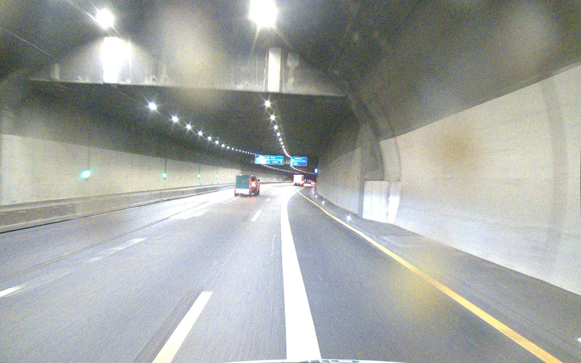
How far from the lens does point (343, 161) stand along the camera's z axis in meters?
28.6

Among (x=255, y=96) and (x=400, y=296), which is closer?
(x=400, y=296)

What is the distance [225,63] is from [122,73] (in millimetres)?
4428

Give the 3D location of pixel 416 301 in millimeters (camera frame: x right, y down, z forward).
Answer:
(1564, 1508, 6279)

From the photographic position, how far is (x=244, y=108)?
2631 cm

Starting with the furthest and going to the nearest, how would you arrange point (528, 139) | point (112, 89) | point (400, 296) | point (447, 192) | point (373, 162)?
point (112, 89)
point (373, 162)
point (447, 192)
point (528, 139)
point (400, 296)

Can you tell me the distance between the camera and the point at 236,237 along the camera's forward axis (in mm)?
12943

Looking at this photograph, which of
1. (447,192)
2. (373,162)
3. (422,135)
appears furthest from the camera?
(373,162)

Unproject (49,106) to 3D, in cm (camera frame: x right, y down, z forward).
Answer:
(-1246, -348, 2481)

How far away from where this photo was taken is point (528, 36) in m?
7.55

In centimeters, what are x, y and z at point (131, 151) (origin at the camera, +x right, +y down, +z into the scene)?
(-1300, -206, 3881)

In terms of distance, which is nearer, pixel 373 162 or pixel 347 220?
pixel 347 220

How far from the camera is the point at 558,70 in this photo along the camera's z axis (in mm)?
7165

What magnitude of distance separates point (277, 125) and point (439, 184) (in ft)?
66.8

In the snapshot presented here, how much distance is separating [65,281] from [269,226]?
9.38m

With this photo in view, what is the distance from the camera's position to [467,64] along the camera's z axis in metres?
9.90

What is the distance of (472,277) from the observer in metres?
7.54

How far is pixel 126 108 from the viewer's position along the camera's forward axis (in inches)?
1111

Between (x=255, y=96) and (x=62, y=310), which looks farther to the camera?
(x=255, y=96)

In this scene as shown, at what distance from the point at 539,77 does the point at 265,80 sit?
47.8 ft

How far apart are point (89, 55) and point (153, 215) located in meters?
7.25

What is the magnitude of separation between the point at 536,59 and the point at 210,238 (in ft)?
27.2

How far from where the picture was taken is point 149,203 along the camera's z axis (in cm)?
2642
